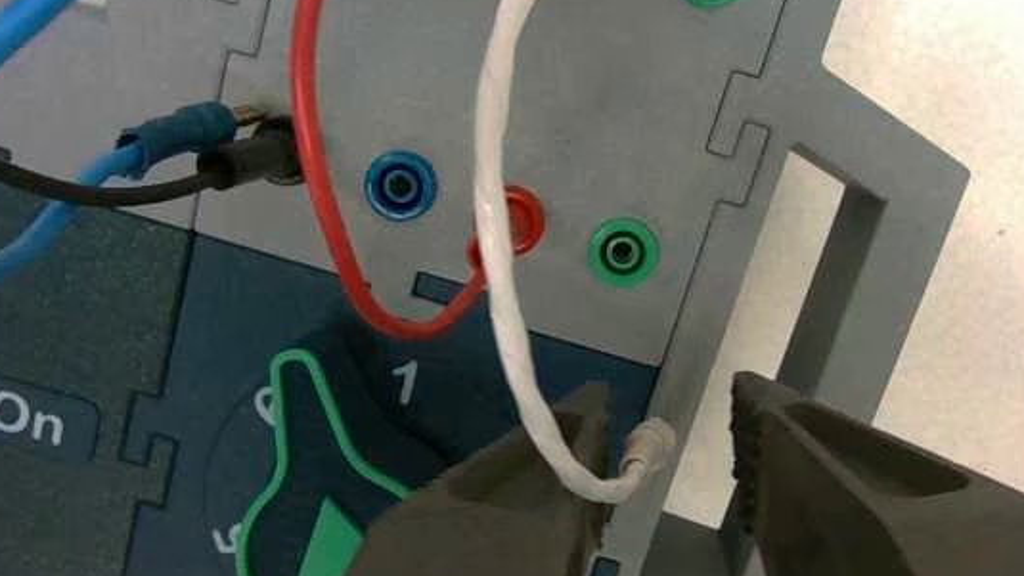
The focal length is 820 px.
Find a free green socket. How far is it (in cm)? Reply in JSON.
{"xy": [624, 253], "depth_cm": 16.4}
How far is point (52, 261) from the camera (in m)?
0.164
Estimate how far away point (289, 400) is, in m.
0.150
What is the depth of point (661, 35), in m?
0.156
